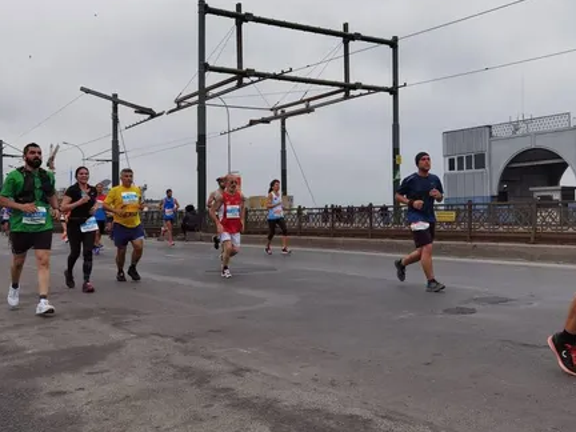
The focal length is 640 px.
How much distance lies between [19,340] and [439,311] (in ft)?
13.6

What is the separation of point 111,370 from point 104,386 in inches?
16.0

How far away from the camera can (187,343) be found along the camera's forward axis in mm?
5450

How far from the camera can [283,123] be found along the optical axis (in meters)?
39.4

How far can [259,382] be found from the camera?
4.21 metres

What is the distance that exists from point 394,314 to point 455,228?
11035 mm

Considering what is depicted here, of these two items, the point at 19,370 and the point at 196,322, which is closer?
the point at 19,370

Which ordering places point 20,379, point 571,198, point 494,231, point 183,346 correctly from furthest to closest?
point 571,198 > point 494,231 > point 183,346 > point 20,379

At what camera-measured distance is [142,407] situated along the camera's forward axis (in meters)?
3.75

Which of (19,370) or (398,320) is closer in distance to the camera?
(19,370)

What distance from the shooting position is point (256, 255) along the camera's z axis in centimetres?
1631

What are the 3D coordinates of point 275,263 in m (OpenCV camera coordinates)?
(-0.27, 1.01, 13.56)

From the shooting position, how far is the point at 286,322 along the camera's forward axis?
6.40 metres

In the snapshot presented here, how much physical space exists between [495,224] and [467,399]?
512 inches

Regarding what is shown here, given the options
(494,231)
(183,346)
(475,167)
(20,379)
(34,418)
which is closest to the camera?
(34,418)

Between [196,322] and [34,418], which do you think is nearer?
[34,418]

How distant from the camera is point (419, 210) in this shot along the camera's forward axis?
28.0 ft

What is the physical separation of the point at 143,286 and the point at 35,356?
4.51 m

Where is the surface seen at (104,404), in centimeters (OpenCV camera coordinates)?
(-108, 111, 382)

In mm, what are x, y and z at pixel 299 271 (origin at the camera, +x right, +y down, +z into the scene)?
(209, 1005, 11569)

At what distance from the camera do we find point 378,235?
1976 cm

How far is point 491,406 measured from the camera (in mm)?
3600

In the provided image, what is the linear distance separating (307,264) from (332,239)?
6.85 metres
